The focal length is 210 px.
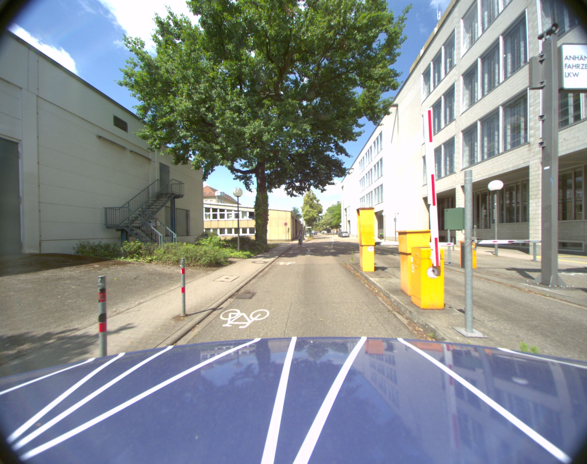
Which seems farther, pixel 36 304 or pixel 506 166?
pixel 506 166

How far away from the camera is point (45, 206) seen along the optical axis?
330 inches

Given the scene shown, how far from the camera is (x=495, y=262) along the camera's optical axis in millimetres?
9043

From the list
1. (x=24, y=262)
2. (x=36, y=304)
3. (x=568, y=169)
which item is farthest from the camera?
(x=568, y=169)

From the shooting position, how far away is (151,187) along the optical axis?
45.7 ft

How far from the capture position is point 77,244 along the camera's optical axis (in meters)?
9.52

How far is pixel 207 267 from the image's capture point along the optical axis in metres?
8.14

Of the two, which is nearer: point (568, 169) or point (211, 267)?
point (211, 267)

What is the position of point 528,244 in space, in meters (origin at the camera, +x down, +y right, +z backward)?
(0.33, 7.90, -6.98)

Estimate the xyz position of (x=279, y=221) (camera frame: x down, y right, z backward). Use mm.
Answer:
(-2076, -2419, -32655)

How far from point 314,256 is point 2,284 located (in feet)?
35.6

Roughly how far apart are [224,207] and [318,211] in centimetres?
2082

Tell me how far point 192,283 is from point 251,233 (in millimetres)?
27252

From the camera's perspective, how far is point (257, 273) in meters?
7.98

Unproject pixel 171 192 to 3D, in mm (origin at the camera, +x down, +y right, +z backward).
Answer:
(-3174, -9330, -15599)

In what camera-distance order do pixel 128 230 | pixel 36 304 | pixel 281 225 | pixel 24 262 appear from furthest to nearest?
pixel 281 225 → pixel 128 230 → pixel 24 262 → pixel 36 304

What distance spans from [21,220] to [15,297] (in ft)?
19.0

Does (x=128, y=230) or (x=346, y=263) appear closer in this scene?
(x=346, y=263)

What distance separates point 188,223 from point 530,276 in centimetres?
2050

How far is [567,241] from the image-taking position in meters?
11.7

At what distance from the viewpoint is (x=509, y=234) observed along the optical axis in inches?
580

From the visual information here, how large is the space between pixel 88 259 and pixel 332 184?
16354 millimetres

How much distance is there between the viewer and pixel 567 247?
1179 cm
